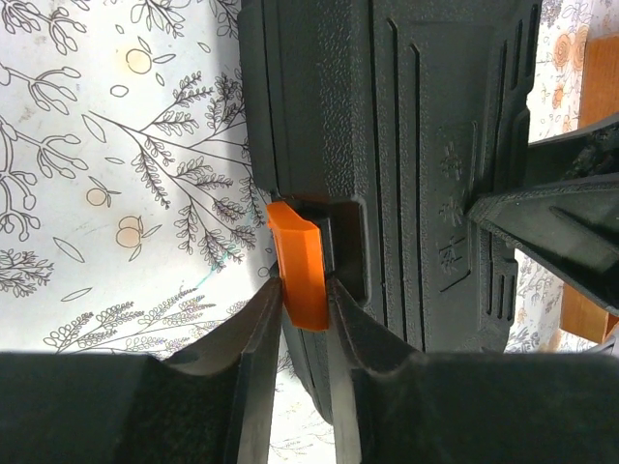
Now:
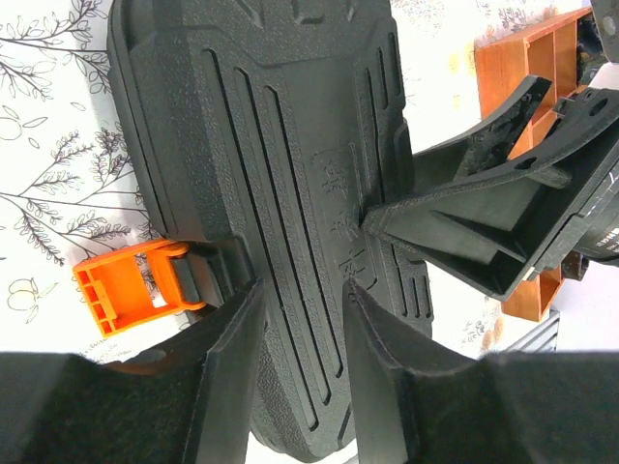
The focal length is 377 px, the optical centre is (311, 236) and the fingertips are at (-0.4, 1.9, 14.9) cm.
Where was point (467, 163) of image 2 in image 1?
[580, 163]
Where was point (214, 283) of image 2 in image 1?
[321, 248]
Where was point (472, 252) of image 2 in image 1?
[587, 258]
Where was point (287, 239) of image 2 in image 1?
[400, 213]
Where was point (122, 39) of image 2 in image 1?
out of view
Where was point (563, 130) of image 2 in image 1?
out of view
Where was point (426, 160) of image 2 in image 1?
[534, 154]
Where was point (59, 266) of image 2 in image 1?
[164, 208]
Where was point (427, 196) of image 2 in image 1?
[551, 190]
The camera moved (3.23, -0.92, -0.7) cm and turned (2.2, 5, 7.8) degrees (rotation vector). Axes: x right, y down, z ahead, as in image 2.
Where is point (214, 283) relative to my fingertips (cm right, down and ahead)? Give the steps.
Match in image 1: (321, 248)
Lens distortion: small
Without the rotation = (321, 248) rotated by (-2.2, -5, -7.8) degrees = (291, 263)
Shift in x = 291 - 214 = 77 px
Pixels from centre = 291 - 311 = -20 px
Depth = (focal length * move right - pixels from centre * move ahead) / shift = (377 * 3.23 - (-20) * (-0.7)) / 77 = (1217.71 - 14) / 77 = 1203.71 / 77 = 15.6 cm
Right of the camera = (x - centre x) * depth / focal length = (214 - 311) * 15.6 / 377 = -4.0 cm
Down from the camera = (y - centre y) * depth / focal length = (283 - 236) * 15.6 / 377 = 1.9 cm
From the fingertips = (right, down, depth) - fingertips = (-4.0, 1.9, 15.6) - (-0.4, 1.9, 14.9) = (-3.6, 0.0, 0.7) cm
Between the fingers? maybe
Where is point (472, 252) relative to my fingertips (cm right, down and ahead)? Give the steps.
Match in image 1: (587, 258)
Lens distortion: small
Without the rotation = (587, 258) rotated by (-2.2, -5, -7.8) degrees = (541, 237)
Shift in x = 541 - 472 = 69 px
Pixels from centre = 541 - 311 = 230 px
Depth = (focal length * move right - pixels from centre * move ahead) / shift = (377 * 3.23 - 230 * (-0.7)) / 69 = (1217.71 - (-161)) / 69 = 1378.71 / 69 = 20.0 cm
Right of the camera = (x - centre x) * depth / focal length = (472 - 311) * 20.0 / 377 = 8.5 cm
Down from the camera = (y - centre y) * depth / focal length = (252 - 236) * 20.0 / 377 = 0.8 cm
From the fingertips = (right, down, depth) - fingertips = (8.5, 0.8, 20.0) - (-0.4, 1.9, 14.9) = (8.9, -1.1, 5.1) cm
Between the fingers? no
